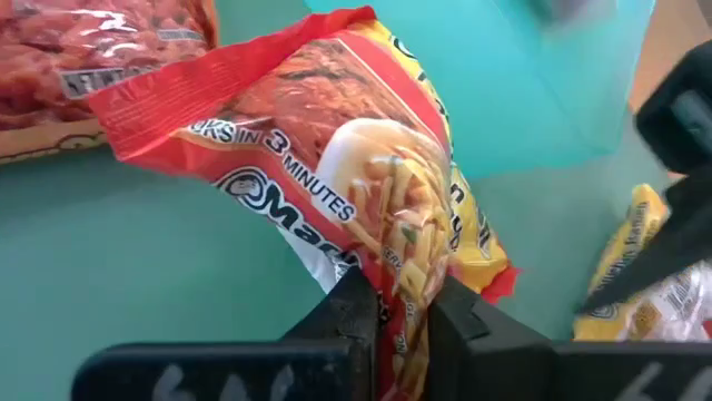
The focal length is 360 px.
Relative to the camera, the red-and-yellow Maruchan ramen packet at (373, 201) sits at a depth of eighty millimetres.
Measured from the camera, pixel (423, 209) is seventy-eight millimetres away.
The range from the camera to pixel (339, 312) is sixty-seven millimetres.
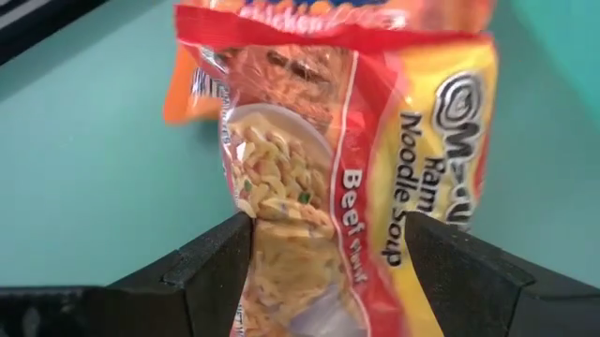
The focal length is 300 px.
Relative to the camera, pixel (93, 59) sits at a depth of one hundred seventy-eight millimetres.
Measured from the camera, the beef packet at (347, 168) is one hundred thirteen millimetres away.
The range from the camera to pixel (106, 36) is one hundred eighty millimetres.
